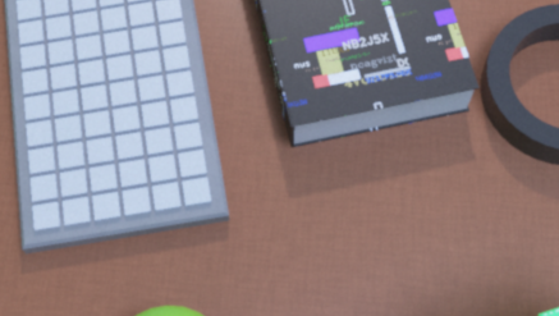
Q: How far apart, point to point, are the keyboard @ <104, 50> and the book @ <352, 8> (centimetres)? Leave out the unit.
A: 16.7
Q: Tell me the distance from the camera to the keyboard @ <104, 50>. Measure in centimetres. Leave out the unit.
A: 64.8
Q: Where along the depth axis is pixel <72, 220>, counting from the camera (centimetres)? Leave out the unit.
A: 60.0
Q: how far away is the book @ <352, 8> from the camera in this shot
Measure in centimetres. Leave out the unit.
A: 63.5
Q: So how far is pixel <156, 58> from pixel <123, 311> (centimetres)? Leave out the unit.
A: 16.7
Q: What distance is pixel <123, 311> from the camera at (centimetres)? Leave out the unit.
A: 59.6
Q: What's the distance from my viewpoint to pixel <83, 150> (centimetres)? Leave out the unit.
A: 62.1
